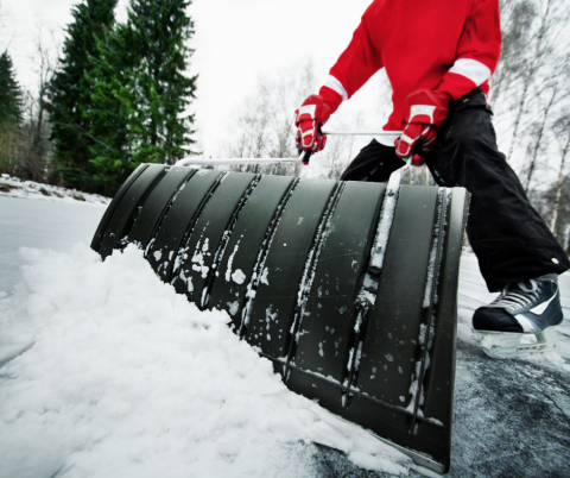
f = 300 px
approx. length of the black snow pusher: 82 centimetres.
